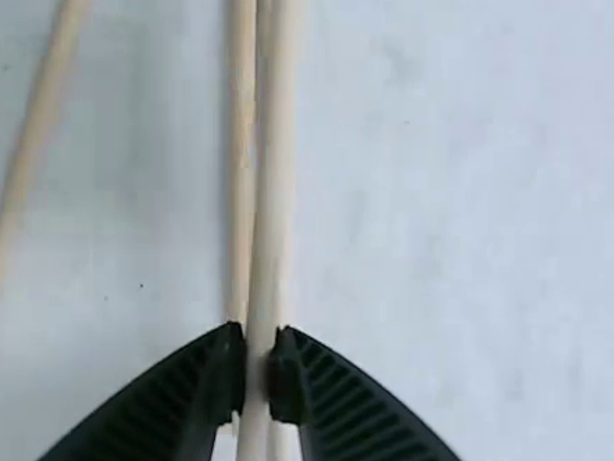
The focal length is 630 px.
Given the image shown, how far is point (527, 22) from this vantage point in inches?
6.63

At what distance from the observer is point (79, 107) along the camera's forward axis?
0.532 feet

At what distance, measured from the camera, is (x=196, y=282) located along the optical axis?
0.575 ft

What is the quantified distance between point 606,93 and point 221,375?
0.420 ft

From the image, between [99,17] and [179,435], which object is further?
[99,17]

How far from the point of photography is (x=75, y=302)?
0.17 metres

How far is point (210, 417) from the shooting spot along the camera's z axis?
0.364ft

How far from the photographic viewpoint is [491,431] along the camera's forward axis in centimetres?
19.4

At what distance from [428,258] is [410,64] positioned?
0.05 meters

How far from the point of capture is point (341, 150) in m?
0.17

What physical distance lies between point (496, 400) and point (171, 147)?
0.397ft

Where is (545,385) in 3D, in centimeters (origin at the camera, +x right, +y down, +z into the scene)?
(7.1, 4.6, 19.2)

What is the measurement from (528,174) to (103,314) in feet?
0.41

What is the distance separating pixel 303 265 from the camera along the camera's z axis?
0.18 meters

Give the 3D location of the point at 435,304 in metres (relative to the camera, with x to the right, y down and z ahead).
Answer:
(0.037, 0.021, 0.183)

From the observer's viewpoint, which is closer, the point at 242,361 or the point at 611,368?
the point at 242,361

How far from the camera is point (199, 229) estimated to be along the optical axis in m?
0.17

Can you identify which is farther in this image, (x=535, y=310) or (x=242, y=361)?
(x=535, y=310)

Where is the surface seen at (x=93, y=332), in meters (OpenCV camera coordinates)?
(-0.061, 0.029, 0.175)

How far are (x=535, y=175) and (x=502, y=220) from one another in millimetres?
15

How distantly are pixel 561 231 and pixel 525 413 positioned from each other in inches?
2.22
